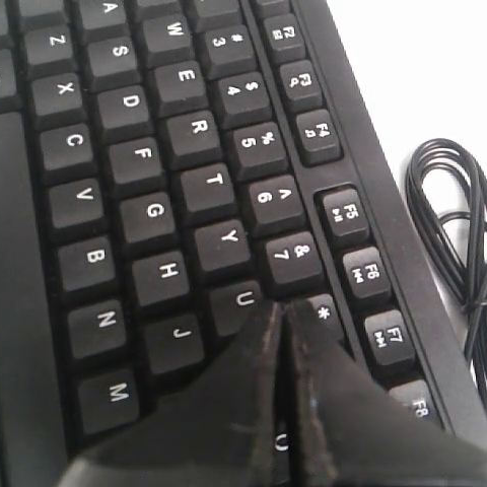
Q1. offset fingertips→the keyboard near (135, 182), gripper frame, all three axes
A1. left by 44 mm; up by 32 mm; forward by 47 mm

